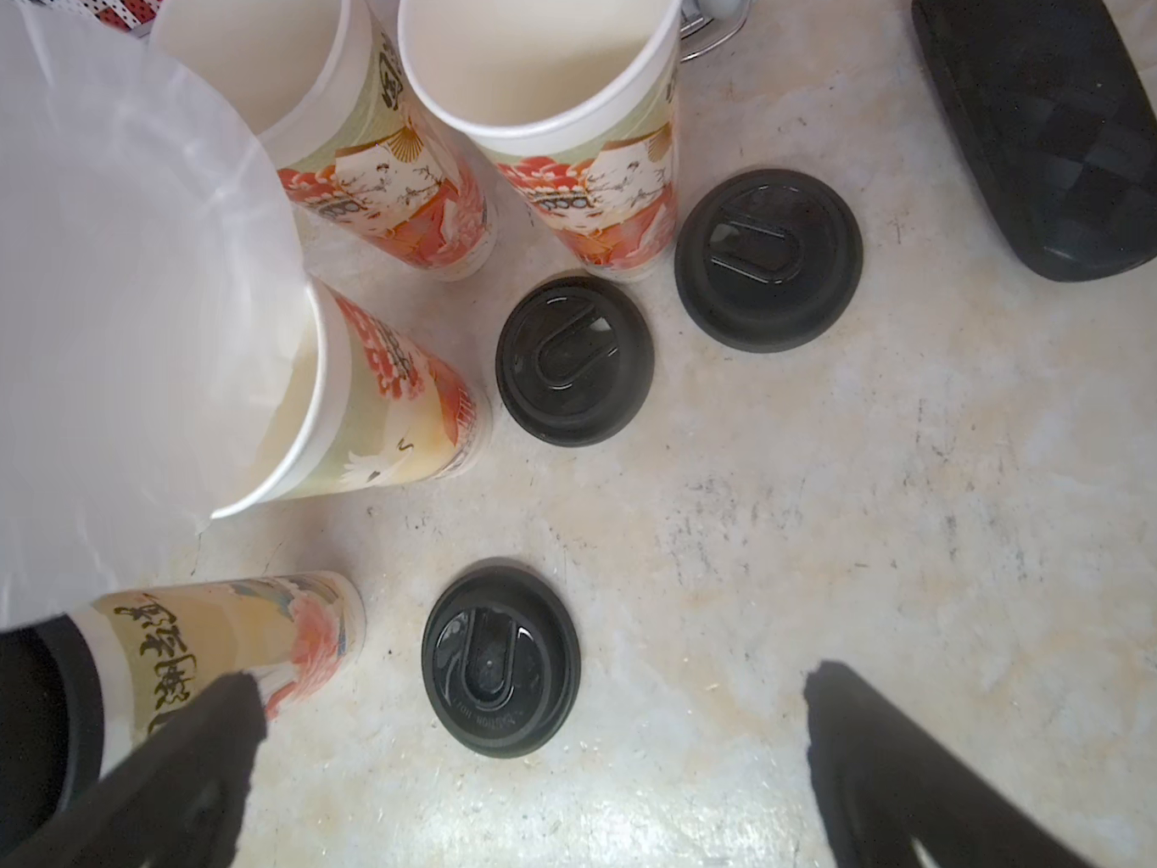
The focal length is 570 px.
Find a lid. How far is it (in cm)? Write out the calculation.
Location: (767, 256)
Edges: (705, 197), (832, 324)
Size in pixels = √((832 − 705)² + (324 − 197)²) = 180 px
Actual size ≈ 8.6 cm
Distance = focal length × actual size / size in pixels = 570 × 8.6 / 180 = 27.2 cm
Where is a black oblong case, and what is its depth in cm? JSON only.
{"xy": [1032, 69], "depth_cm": 24.4}
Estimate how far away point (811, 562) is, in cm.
27.5
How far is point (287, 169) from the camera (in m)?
0.211
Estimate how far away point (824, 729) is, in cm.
9.1
